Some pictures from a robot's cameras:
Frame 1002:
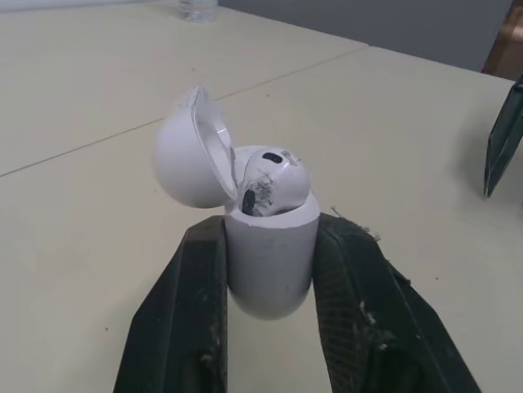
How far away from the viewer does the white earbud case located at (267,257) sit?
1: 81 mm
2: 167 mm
1
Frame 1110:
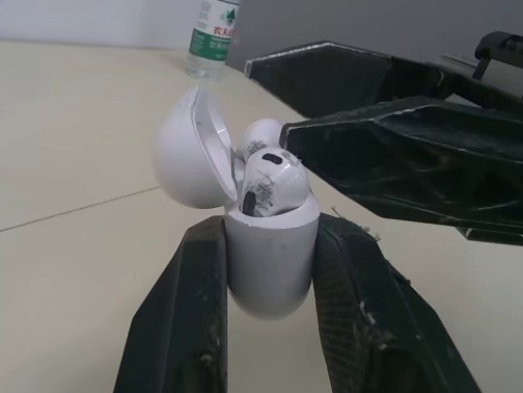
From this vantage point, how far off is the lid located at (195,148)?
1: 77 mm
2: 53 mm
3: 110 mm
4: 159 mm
1
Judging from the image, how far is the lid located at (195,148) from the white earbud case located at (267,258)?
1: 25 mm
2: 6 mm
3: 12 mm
1
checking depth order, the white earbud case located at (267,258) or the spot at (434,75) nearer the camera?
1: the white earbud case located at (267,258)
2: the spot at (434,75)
1
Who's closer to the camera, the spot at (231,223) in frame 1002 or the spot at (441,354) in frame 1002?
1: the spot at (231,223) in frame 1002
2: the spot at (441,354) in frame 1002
2
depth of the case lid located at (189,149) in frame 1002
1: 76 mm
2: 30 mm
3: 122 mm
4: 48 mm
1
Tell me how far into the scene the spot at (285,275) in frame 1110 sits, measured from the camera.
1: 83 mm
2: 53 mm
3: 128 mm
1
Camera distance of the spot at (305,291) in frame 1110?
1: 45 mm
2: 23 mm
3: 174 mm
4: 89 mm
4
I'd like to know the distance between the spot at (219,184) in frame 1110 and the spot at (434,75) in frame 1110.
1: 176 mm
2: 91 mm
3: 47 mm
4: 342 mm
2
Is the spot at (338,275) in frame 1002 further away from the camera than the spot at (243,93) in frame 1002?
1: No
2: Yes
1
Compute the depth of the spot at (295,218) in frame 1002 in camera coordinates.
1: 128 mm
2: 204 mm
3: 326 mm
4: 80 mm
4
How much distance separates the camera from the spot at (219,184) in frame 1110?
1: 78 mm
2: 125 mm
1
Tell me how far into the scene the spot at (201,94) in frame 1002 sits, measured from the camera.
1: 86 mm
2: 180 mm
1
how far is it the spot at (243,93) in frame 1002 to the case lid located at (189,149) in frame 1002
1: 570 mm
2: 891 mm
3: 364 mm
3
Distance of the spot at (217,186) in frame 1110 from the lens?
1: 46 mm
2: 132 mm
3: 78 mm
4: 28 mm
3
